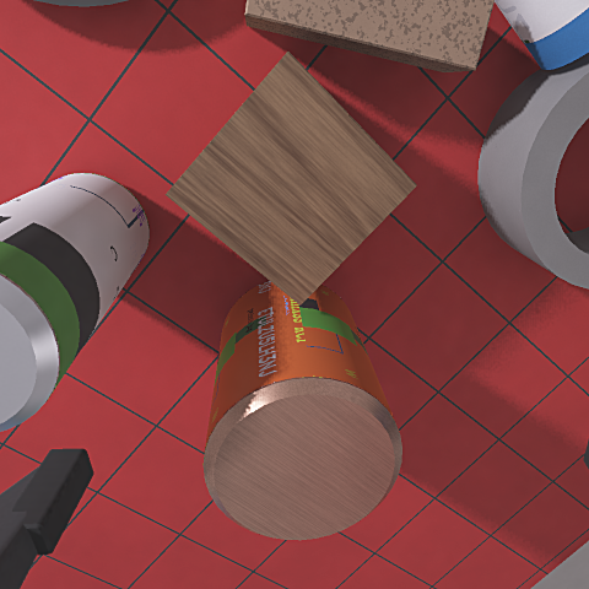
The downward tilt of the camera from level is 68 degrees.
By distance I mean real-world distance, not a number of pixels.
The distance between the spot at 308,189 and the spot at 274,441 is 97 mm.
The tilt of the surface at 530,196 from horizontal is 0 degrees.
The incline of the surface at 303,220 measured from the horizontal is 0 degrees.
